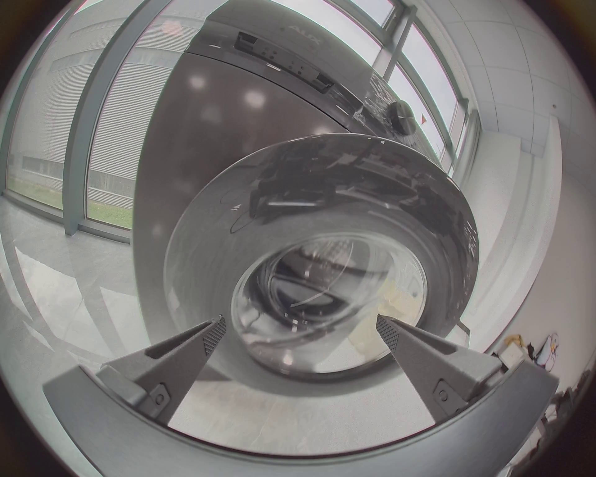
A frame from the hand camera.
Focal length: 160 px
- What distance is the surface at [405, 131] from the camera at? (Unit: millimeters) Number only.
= 194
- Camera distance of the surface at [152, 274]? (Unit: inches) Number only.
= 6.8
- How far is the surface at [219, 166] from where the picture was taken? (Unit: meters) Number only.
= 0.155
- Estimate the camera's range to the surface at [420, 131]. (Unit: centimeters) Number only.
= 22.1
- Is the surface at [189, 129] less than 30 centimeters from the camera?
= Yes
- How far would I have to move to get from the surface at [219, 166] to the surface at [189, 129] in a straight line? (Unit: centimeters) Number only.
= 5.2
